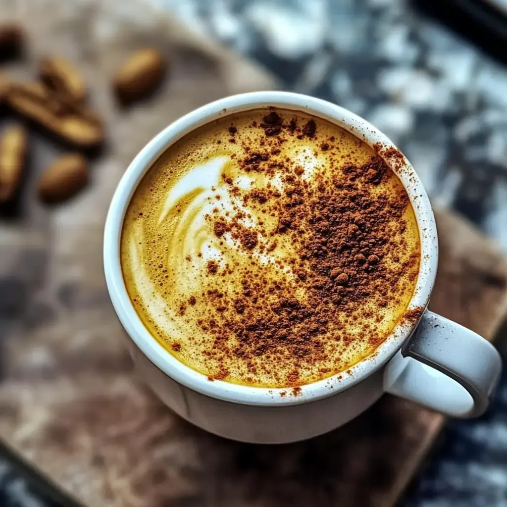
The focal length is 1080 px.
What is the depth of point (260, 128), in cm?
30.3
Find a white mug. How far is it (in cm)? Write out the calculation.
Position in the image: (335, 398)
Opposite edges: (107, 219), (484, 407)
Span in the image = √((484 - 107)² + (407 - 219)²) = 421 px
Actual span ≈ 11.1 cm
Depth = focal length · actual span / span in the image = 1080 · 11.1 / 421 = 28.5 cm
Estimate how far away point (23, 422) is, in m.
0.34
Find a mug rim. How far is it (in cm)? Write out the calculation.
Position in the image: (245, 390)
Opposite edges: (106, 278), (433, 220)
Span in the image = √((433 - 106)² + (278 - 220)²) = 332 px
Actual span ≈ 8.8 cm
Depth = focal length · actual span / span in the image = 1080 · 8.8 / 332 = 28.6 cm
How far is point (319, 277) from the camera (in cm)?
28.5
